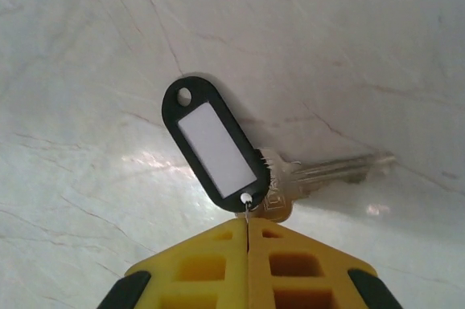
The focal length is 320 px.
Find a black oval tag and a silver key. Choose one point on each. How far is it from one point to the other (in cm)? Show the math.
Black oval tag: pixel (215, 145), depth: about 10.4 cm
Silver key: pixel (314, 173), depth: about 10.4 cm
Gap in the image plane: about 3.4 cm
Depth gap = 10.4 - 10.4 = 0.0 cm
Total distance = sqrt(gap in the image plane^2 + depth gap^2) = sqrt(3.4^2 + 0.0^2) = 3.4 cm
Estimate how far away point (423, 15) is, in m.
0.085
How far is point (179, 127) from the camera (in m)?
0.107
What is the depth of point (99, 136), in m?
0.121
